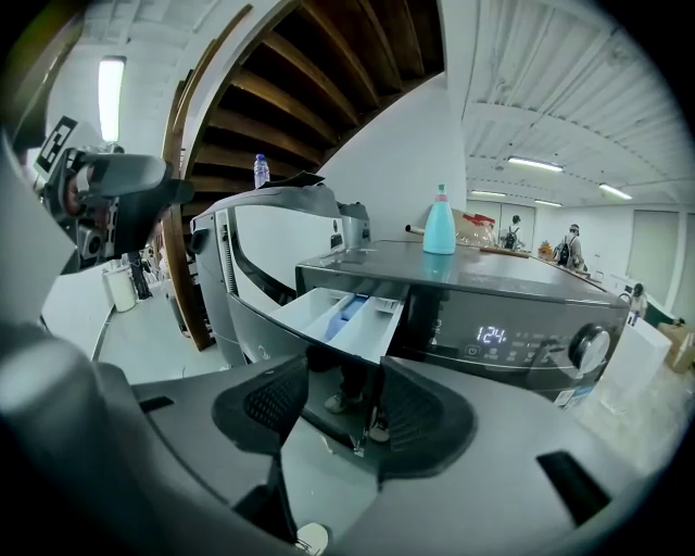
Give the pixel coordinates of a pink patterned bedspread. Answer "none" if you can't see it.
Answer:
none
Q: distance between point (470, 198) and point (336, 167) in metres? No need to be exact. Reply in plain English.
Answer:
That's roughly 5.1 metres.
Distance between point (320, 148) and point (351, 205) please
[metres] No need to be exact. Reply in plain English.
Answer:
That's roughly 0.9 metres.
